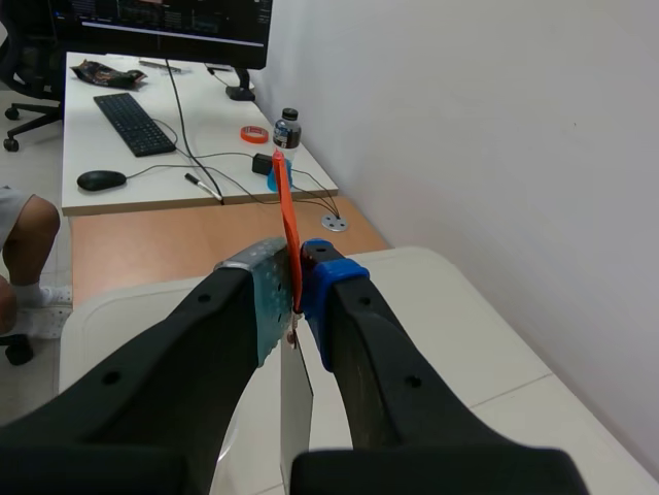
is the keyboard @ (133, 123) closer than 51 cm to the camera Nope.
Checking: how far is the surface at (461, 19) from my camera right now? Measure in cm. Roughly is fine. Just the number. 72
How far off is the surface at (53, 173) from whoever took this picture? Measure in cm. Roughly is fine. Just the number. 209
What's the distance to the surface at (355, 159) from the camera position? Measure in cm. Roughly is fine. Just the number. 110
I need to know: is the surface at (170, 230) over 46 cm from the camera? Yep.
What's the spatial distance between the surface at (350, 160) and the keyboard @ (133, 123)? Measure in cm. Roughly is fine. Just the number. 66
